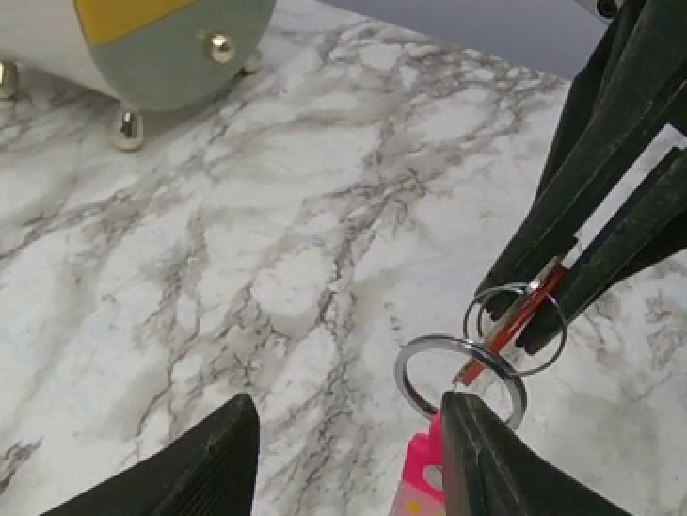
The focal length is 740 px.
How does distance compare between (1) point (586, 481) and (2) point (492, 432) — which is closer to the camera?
(2) point (492, 432)

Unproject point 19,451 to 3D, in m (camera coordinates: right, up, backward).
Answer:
(-0.156, -0.093, -0.356)

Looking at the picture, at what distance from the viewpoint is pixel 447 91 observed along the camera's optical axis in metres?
0.67

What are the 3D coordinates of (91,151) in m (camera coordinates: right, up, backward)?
(-0.183, 0.076, -0.555)

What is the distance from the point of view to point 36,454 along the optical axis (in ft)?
1.17

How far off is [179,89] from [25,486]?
317mm

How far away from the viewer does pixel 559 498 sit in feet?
0.28

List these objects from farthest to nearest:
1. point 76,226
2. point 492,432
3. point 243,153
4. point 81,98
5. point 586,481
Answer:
point 81,98 > point 243,153 > point 76,226 > point 586,481 > point 492,432

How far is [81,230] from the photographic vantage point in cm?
48.6

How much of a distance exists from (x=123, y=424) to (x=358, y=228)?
20.8 cm

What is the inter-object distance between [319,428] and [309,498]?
41mm

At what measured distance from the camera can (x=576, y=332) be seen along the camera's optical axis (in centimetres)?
44.3

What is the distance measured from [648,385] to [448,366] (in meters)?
0.12

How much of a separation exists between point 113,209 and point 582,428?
32.9cm

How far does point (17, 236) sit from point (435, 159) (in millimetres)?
302

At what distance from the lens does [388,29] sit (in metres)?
0.76

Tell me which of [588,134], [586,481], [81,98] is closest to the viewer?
[588,134]

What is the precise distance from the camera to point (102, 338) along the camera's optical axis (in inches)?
16.38

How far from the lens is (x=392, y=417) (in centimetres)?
38.5

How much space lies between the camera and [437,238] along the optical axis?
50.4cm

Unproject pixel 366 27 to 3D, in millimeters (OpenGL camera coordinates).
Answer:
(24, 228, -755)

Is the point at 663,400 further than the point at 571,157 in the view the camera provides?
Yes

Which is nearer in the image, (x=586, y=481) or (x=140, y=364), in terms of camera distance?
(x=586, y=481)
